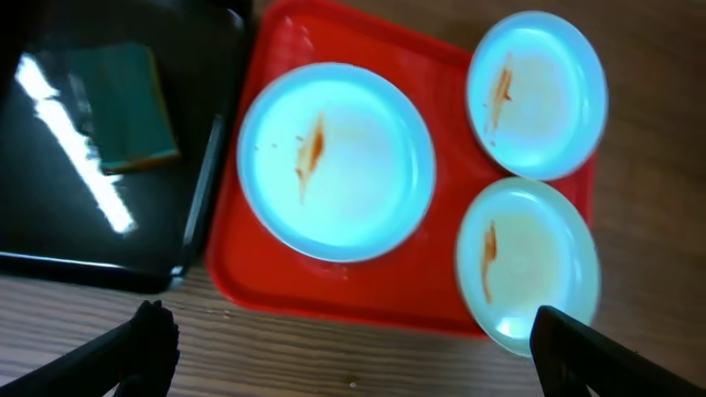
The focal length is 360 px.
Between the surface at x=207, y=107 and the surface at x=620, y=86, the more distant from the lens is the surface at x=620, y=86.
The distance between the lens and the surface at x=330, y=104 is 13.8 inches.
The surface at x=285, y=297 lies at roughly 12.8 inches from the camera.
